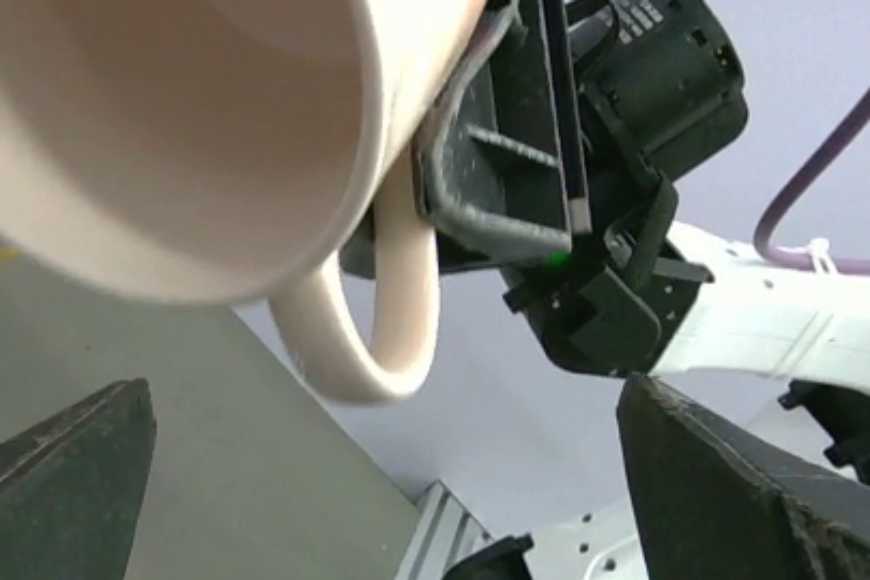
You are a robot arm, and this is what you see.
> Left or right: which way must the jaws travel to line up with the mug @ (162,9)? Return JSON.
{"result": "left"}
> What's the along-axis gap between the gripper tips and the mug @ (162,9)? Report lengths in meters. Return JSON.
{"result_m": 0.067}
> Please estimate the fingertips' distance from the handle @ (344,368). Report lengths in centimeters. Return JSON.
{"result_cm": 1.1}
